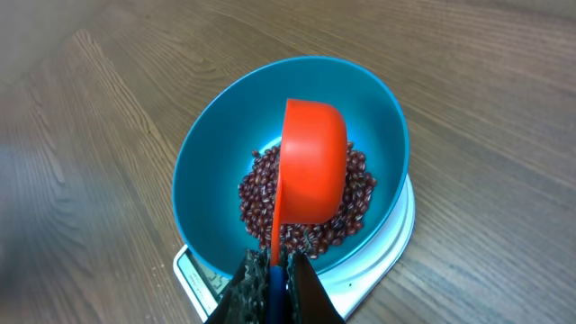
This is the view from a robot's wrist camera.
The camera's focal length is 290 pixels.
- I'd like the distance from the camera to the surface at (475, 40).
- about 11.8 in
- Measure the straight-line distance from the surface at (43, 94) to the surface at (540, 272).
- about 32.8 in
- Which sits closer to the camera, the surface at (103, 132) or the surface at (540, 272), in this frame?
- the surface at (540, 272)
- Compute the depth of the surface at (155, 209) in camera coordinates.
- about 13.8 in
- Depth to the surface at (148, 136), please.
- about 16.5 in
